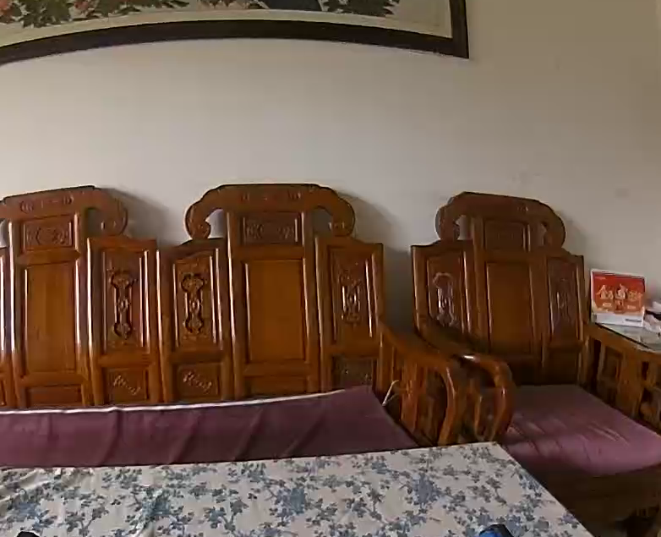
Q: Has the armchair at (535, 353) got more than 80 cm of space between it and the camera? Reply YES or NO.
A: YES
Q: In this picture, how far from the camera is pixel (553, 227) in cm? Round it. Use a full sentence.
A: The estimated depth of pixel (553, 227) from the camera is 180 cm.
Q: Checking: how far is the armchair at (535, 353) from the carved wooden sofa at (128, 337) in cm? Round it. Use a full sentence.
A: Going straight from the armchair at (535, 353) to the carved wooden sofa at (128, 337) covers 136 cm.
